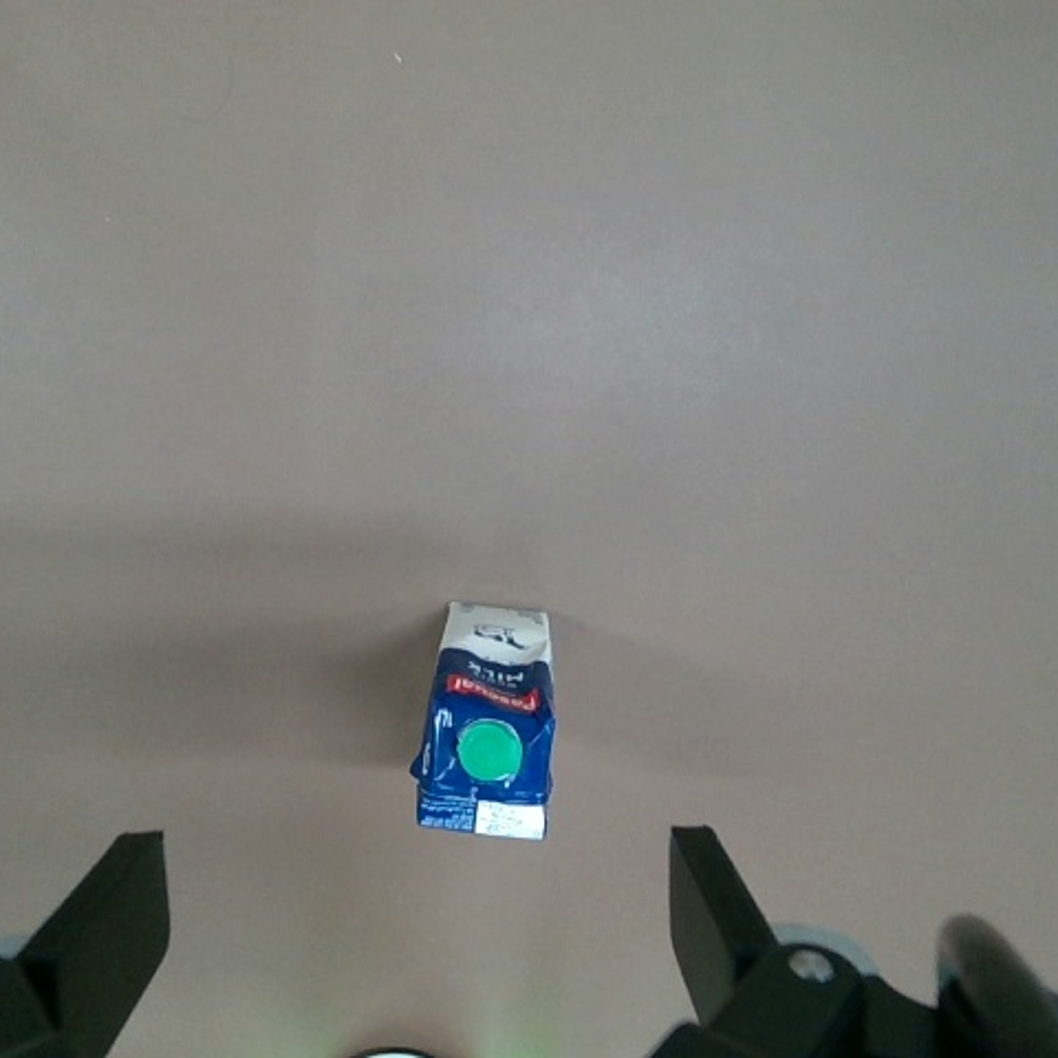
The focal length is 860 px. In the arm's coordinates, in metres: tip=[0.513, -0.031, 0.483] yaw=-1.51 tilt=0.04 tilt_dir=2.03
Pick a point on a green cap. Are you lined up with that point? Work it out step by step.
Green cap: at (492, 748)
Where the gripper would land: (477, 526)
Gap right in the picture ≈ 0.012 m
Gap up in the picture ≈ -0.097 m
Picture right, in the arm's axes = (cos(yaw), sin(yaw)) = (cos(-1.51), sin(-1.51)) = (0.061, -0.998)
Picture up, in the arm's axes = (-sin(yaw), cos(yaw)) = (0.998, 0.061)
Move = gap right × picture right + gap up × picture up = 0.012 × (0.061, -0.998) + (-0.097) × (0.998, 0.061) = (-0.096, -0.018) m
New position = tip + move = (0.513, -0.031) + (-0.096, -0.018) = (0.417, -0.049) m
Length of the move = √((-0.096)² + (-0.018)²) = 0.098 m
Lined up (within 0.02 m)? 0.098 ≥ 0.02, so no
